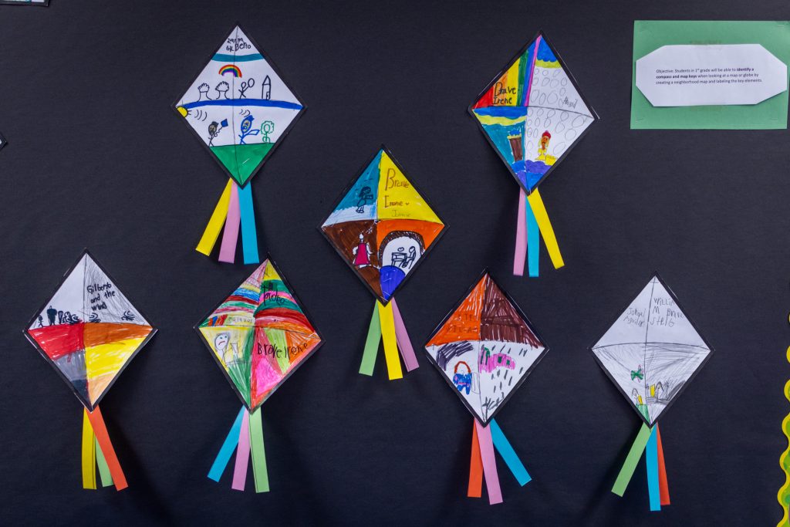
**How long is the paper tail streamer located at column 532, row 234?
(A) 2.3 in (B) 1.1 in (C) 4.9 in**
(C)

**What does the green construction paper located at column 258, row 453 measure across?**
0.8 in

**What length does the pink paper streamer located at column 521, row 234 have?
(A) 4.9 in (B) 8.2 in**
(A)

